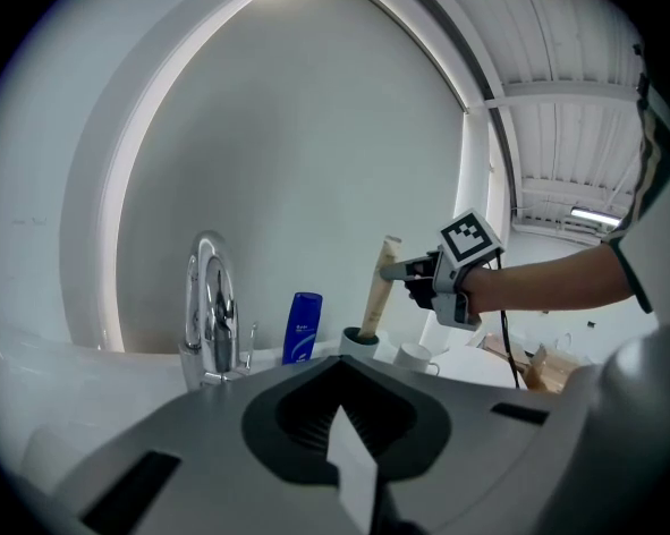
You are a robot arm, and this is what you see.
What distance separates the cup at (358,347) from the white mug at (418,356) (millimetres)? A rough figure will do. Answer in a sentence.
As the crow flies, the cup at (358,347) to the white mug at (418,356) is 172 mm.
Please report the distance between the lens and the white mug at (418,356). (Unit: millimetres) A rough figure will do. Answer in a sentence.
Seen from the camera, the white mug at (418,356) lies at a depth of 351 mm.
What's the length of the vector from the blue bottle at (304,329) to the spot at pixel (493,235) (millimetres)? A rough figure will do. Answer in a sentence.
The Euclidean distance from the blue bottle at (304,329) to the spot at pixel (493,235) measures 311 mm.
How far are the spot at pixel (424,164) and the spot at pixel (392,169) from each other (millimetres)? A rough figure will do. Answer in a sentence.
A straight line from the spot at pixel (424,164) to the spot at pixel (392,169) would be 266 mm long.
Can you tell how far the cup at (358,347) is from the camera (millimetres)? A rough figure will do. Answer in a sentence.
The camera is separated from the cup at (358,347) by 303 mm.
Let me know the depth of the blue bottle at (304,329). (Unit: millimetres) A rough figure will do. Answer in a sentence.
The photo places the blue bottle at (304,329) at a depth of 262 mm.
Tell me the distance from the camera to the spot at pixel (424,164). (Unit: millimetres) A rough figure will do. Answer in a sentence.
The spot at pixel (424,164) lies at roughly 704 mm from the camera.
